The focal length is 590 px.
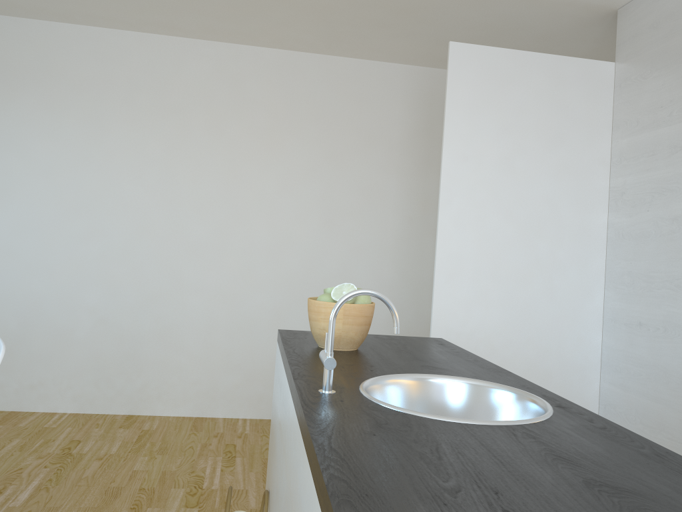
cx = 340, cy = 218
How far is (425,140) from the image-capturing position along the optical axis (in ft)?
14.8

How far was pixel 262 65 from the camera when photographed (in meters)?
4.35

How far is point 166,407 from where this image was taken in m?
4.15

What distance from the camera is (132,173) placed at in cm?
418

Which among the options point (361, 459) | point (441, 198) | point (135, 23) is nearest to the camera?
point (361, 459)

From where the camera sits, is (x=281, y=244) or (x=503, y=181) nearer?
(x=503, y=181)

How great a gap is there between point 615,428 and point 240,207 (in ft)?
11.3

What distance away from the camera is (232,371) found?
4223mm

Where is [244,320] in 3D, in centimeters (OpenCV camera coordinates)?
(-70, 73, 425)

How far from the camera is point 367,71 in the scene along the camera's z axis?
14.7ft

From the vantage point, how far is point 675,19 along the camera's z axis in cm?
282

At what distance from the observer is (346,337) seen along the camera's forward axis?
170 centimetres

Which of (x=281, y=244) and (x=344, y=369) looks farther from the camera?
(x=281, y=244)

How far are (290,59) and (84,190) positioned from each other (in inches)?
68.9

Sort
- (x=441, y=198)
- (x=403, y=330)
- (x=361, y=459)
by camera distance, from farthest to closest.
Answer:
(x=403, y=330)
(x=441, y=198)
(x=361, y=459)

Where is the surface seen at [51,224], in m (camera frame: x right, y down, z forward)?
(-2.01, 0.04, 4.09)

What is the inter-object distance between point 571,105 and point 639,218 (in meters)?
0.72

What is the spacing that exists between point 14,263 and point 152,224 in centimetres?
95

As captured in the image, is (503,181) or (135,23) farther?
(135,23)

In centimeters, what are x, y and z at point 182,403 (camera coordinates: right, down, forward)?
(-112, 130, 416)

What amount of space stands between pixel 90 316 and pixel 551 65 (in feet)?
11.1

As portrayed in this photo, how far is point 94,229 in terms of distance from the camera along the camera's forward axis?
4127 mm

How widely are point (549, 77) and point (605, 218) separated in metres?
0.83
